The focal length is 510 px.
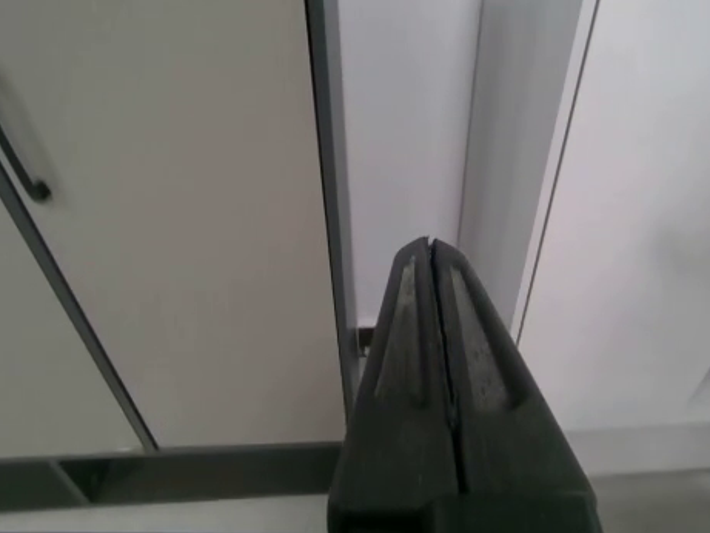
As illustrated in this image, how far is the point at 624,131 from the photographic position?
0.33 metres

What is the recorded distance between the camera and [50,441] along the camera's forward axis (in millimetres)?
538

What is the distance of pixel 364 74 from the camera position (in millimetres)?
535

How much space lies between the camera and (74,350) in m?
0.45

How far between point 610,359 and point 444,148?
0.30m

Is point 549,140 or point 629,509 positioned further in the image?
point 629,509

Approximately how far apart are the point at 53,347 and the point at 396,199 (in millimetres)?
397

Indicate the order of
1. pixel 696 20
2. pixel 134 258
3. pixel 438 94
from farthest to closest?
pixel 438 94 > pixel 134 258 > pixel 696 20

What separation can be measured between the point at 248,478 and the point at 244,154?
0.46m

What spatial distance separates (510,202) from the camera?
431 mm

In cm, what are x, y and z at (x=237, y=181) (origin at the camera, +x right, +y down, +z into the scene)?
(-7.9, -5.8, 35.0)

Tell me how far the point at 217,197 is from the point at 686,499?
27.07 inches

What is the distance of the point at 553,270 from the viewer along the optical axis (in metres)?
0.41

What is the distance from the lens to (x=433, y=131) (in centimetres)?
57.6

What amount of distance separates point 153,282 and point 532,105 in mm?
323

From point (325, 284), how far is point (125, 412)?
0.26m

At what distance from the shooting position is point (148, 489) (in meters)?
0.64

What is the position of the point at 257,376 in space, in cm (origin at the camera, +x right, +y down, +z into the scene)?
(-9.1, 10.5, 48.1)

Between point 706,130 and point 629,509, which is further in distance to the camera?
point 629,509

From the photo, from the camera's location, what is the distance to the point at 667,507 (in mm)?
609

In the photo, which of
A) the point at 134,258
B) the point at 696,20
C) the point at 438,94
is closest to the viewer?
the point at 696,20

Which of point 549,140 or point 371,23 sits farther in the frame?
point 371,23

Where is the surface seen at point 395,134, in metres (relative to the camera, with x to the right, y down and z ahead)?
(0.047, -0.151, 0.579)
